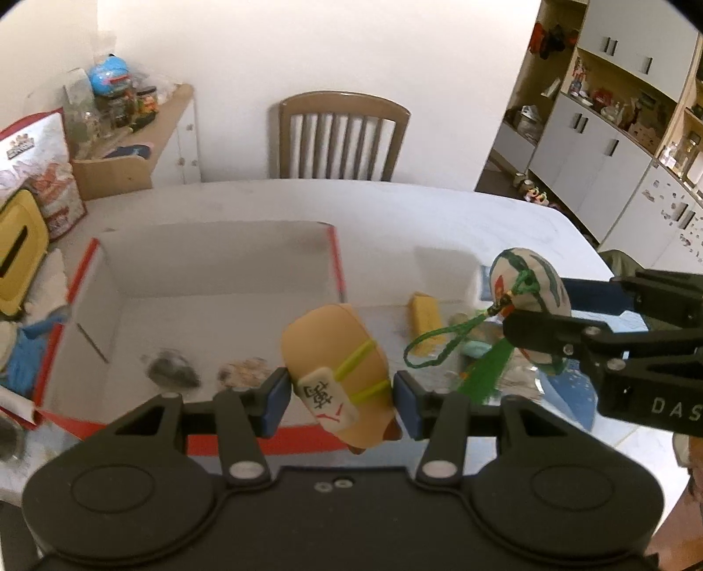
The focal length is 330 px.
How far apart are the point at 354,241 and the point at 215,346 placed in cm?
25.2

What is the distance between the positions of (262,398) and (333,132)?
1.093 meters

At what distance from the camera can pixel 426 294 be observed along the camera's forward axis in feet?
1.288

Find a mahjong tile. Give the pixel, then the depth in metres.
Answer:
(327, 399), 0.123 metres

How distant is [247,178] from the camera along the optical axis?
46.15 inches

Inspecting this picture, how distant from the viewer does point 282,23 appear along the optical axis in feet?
2.422

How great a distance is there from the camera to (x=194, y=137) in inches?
36.11

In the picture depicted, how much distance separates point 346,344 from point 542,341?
0.091 meters

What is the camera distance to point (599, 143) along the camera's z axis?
1544mm

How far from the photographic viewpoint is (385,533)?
44 mm

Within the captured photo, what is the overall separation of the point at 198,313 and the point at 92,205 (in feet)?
1.212

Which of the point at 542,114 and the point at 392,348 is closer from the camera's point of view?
the point at 392,348

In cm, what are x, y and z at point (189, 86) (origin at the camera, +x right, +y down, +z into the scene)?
(-50.6, -69.6, 81.3)

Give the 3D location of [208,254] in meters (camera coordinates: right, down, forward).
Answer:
(-0.148, -0.049, 0.333)

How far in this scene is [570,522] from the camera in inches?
1.49

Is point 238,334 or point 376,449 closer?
point 376,449

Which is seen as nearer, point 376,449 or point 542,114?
point 376,449

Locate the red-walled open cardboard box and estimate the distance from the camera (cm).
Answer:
[338,268], 29.4 cm

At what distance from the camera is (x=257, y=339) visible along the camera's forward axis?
0.349 metres
